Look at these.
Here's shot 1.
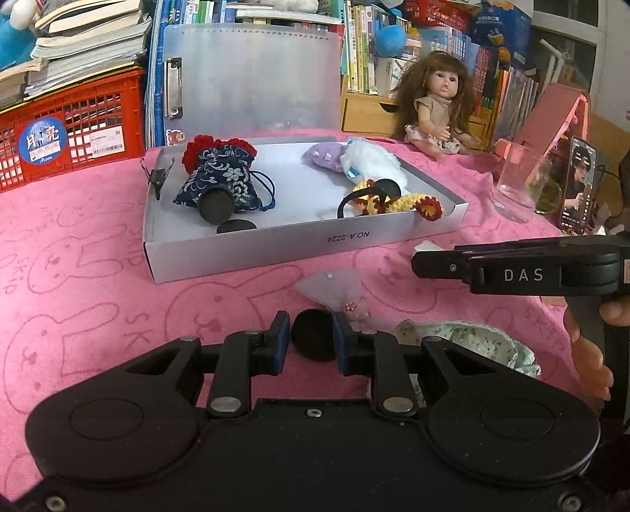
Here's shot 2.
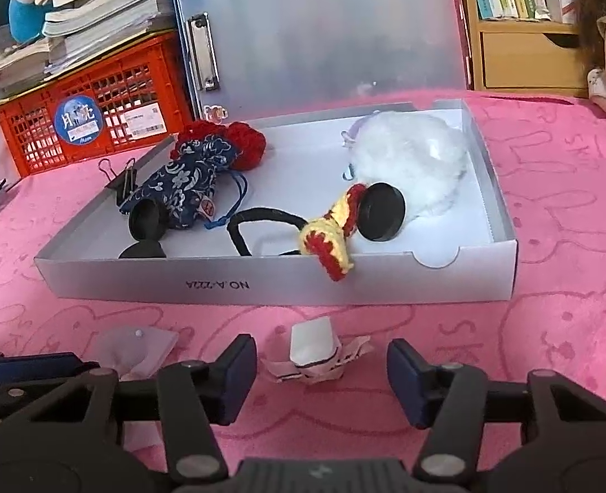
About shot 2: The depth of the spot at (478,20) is 41cm.
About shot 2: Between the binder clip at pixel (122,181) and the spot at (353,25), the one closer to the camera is the binder clip at pixel (122,181).
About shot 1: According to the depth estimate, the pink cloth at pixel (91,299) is 16cm from the camera.
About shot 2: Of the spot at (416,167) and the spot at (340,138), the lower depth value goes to the spot at (416,167).
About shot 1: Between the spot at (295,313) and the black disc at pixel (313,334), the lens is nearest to the black disc at pixel (313,334).
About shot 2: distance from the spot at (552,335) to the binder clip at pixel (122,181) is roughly 35cm
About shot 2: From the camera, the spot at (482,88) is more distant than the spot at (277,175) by 10cm.
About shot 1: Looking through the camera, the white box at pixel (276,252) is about 21cm away.
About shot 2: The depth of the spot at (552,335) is 16cm.
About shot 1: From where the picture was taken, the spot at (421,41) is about 53cm away.
